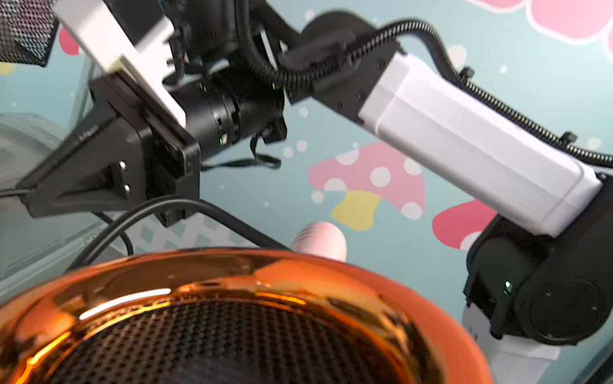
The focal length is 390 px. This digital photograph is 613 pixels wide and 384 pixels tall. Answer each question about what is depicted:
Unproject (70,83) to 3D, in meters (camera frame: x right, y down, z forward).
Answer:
(-0.462, -0.203, 0.689)

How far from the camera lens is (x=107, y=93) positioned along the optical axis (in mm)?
229

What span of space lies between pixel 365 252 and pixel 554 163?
426 millimetres

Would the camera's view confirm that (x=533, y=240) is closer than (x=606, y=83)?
Yes

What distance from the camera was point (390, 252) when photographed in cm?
73.0

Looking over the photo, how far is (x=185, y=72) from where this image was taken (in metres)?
0.29

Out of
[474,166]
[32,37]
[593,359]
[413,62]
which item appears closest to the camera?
[413,62]

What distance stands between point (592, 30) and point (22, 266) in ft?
2.66

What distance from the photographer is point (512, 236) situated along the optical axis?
0.39 meters

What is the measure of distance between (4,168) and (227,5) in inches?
12.96

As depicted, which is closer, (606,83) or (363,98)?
(363,98)

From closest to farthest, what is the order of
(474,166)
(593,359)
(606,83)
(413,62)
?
(413,62)
(474,166)
(606,83)
(593,359)

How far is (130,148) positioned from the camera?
22.3 centimetres

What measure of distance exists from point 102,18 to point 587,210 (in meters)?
0.35

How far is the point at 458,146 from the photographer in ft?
1.07

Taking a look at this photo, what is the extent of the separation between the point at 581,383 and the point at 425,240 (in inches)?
12.99

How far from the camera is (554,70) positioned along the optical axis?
0.66m

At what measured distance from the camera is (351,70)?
0.29m

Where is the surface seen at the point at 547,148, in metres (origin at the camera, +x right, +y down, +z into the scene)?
(0.169, -0.028, 0.336)

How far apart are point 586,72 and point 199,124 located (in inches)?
23.88

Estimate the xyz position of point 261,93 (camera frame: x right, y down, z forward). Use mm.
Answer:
(-37, -69, 299)

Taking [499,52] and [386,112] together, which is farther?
[499,52]

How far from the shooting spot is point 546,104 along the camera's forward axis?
2.197 ft
